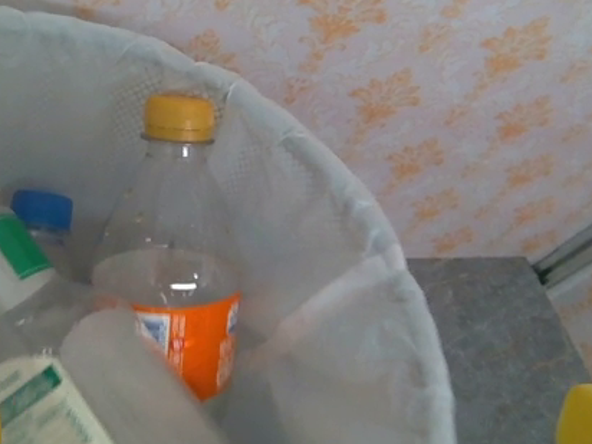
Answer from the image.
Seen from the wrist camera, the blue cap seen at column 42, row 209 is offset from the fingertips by 11.6 centimetres left.
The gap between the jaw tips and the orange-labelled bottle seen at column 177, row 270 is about 15.5 centimetres.
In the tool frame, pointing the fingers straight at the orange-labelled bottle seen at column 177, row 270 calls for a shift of 4.3 centimetres left and 6.2 centimetres down.
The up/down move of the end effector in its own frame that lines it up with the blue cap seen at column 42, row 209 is 5.3 centimetres down.
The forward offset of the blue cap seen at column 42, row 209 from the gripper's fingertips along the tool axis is 17.7 centimetres.
